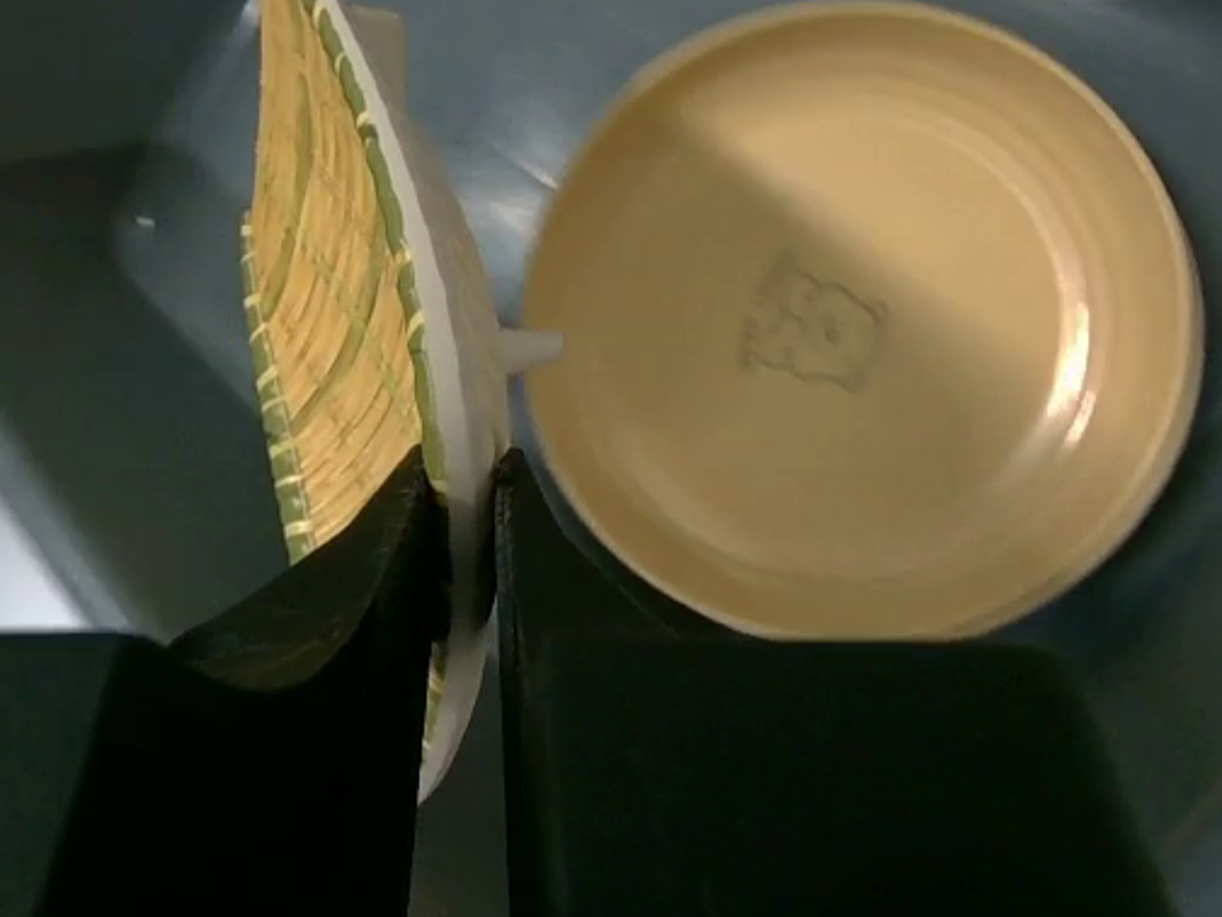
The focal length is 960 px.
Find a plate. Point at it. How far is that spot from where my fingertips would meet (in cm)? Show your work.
Where the fingertips would meet: at (468, 467), depth ≈ 14.9 cm
Plate: at (864, 272), depth ≈ 30.5 cm
Ahead = object depth - fingertip depth = 30.5 - 14.9 = 15.6 cm
Right of the fingertips ≈ 12.1 cm
Down from the fingertips ≈ -4.2 cm
Distance = √(ahead² + right² + down²) = √(15.6² + 12.1² + (-4.2)²) = 20.2 cm
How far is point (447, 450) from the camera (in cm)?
12.7
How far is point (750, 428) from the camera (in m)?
0.323
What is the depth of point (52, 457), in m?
0.343
